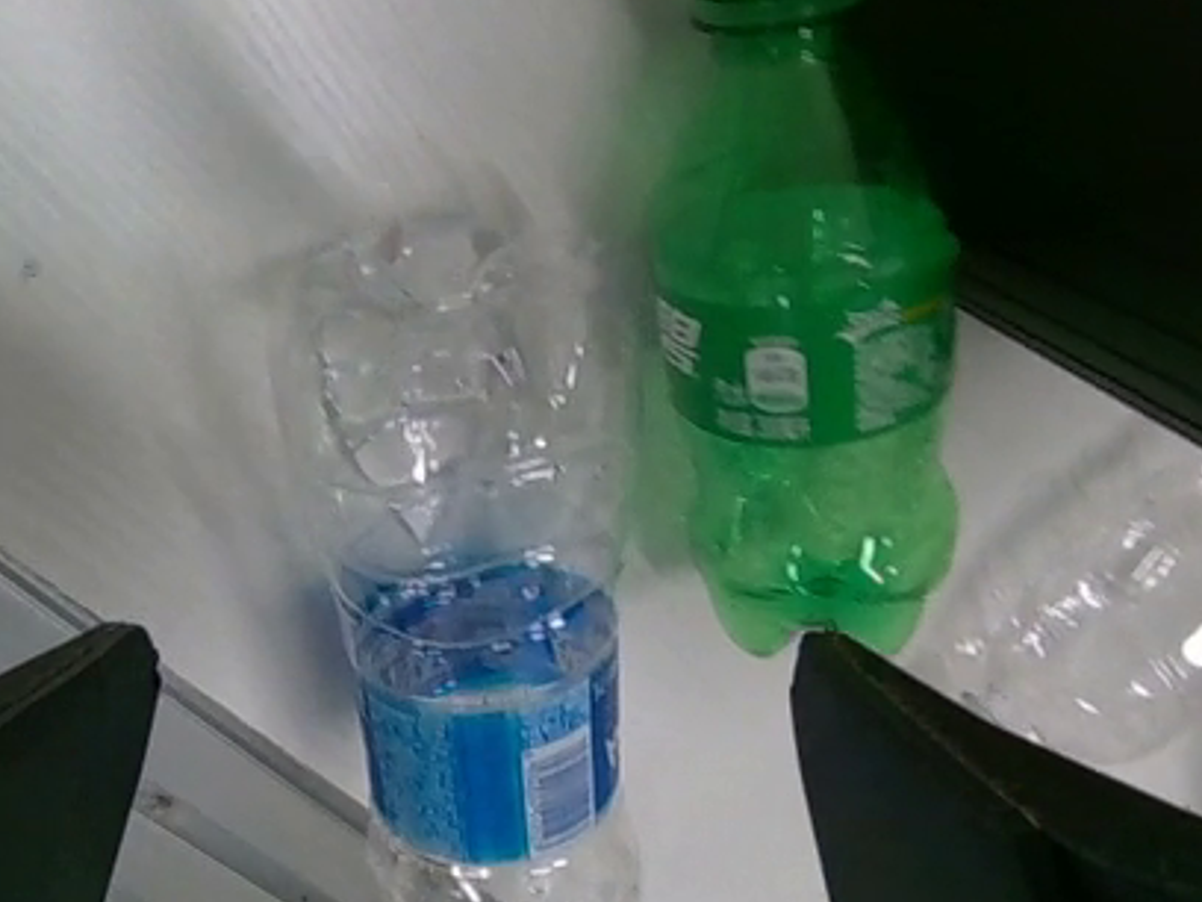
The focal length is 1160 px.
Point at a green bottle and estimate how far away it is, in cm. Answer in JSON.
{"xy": [802, 246], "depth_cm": 20.9}
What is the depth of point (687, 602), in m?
0.310
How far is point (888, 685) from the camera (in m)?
0.119
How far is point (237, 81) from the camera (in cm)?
20.4
